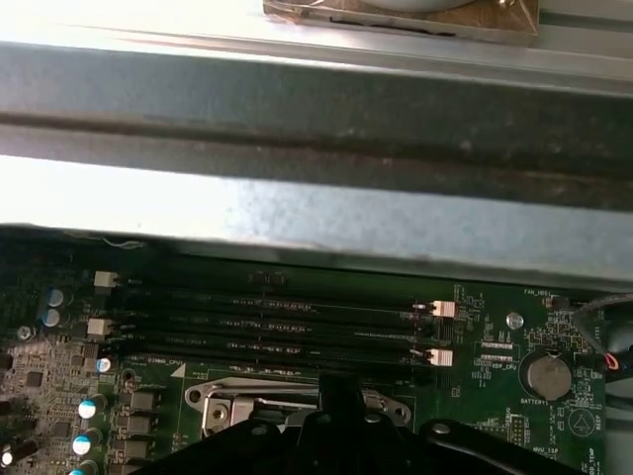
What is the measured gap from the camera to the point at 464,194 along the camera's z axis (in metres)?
0.039

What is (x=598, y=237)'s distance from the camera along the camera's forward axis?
0.128ft

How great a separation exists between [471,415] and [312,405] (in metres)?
0.074

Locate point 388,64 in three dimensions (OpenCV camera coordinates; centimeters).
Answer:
(4.3, -10.3, 22.8)

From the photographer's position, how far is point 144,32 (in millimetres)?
229

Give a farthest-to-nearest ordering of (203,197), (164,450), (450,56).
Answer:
(450,56)
(164,450)
(203,197)

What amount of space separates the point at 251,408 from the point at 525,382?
0.125 metres

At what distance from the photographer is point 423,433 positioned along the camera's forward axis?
0.344 feet

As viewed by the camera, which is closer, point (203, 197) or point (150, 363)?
point (203, 197)

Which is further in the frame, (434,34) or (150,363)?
(434,34)

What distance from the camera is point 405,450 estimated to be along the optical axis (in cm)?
9.4

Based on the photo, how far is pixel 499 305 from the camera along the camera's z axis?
18.6 cm

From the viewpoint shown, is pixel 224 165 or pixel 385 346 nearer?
pixel 224 165

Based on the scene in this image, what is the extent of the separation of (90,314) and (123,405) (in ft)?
0.147

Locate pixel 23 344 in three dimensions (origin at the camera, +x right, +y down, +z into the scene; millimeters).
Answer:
(-135, 48, 180)

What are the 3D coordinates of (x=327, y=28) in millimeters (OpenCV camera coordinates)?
(8, -126, 229)

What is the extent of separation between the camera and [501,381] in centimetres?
18.1

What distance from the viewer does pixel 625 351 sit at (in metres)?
0.196

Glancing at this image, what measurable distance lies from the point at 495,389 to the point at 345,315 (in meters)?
0.078

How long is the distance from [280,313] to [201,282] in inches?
1.58

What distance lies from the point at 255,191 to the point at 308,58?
215 millimetres

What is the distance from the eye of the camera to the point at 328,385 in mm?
140

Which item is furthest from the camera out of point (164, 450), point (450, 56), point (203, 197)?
point (450, 56)
